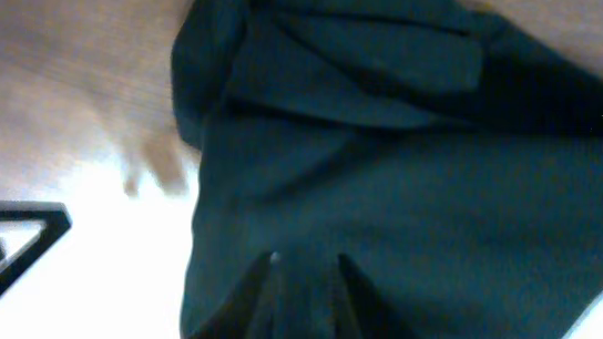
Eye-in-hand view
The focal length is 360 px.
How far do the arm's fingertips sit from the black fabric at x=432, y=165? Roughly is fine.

Looks like 0.12 metres.

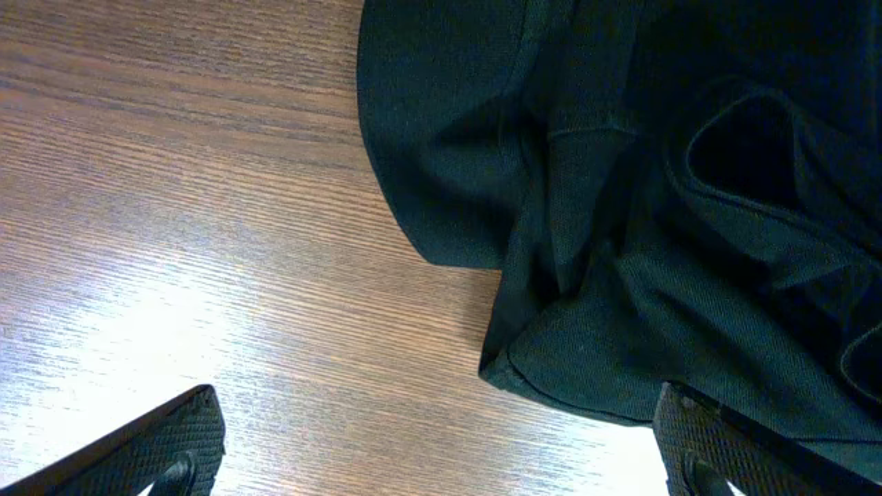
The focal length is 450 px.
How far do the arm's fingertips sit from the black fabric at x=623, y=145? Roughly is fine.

Looks like 0.11 metres.

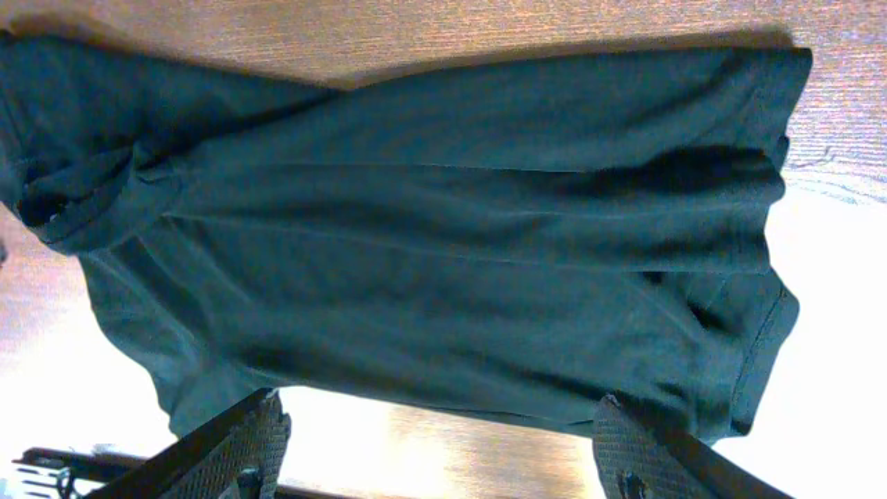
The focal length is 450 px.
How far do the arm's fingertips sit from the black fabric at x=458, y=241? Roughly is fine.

Looks like 0.23 metres.

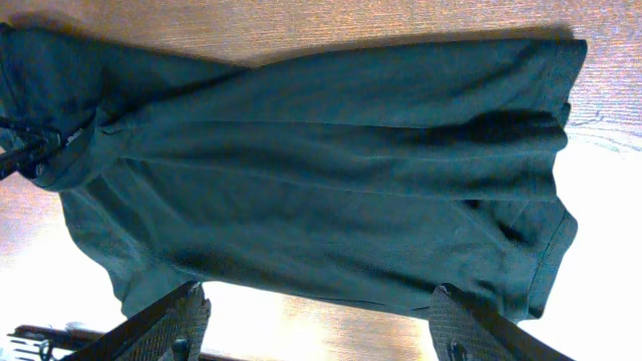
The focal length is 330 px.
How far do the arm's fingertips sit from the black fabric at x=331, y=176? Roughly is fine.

Looks like 0.23 metres.

